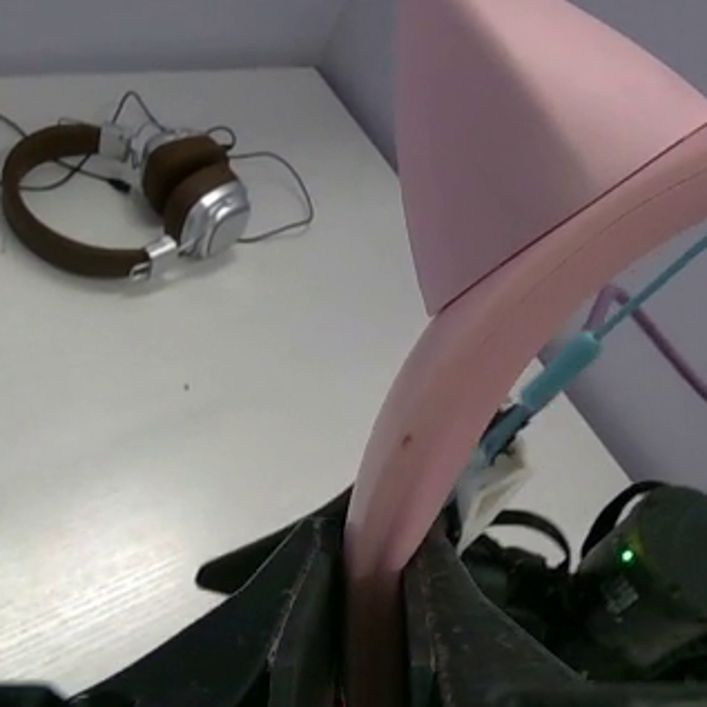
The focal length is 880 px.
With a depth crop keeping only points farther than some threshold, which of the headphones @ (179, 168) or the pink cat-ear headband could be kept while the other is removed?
the headphones

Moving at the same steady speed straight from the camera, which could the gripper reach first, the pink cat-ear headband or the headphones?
the pink cat-ear headband

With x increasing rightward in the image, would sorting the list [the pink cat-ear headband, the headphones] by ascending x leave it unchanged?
no

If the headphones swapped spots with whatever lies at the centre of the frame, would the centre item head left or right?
left

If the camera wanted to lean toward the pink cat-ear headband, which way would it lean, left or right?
right

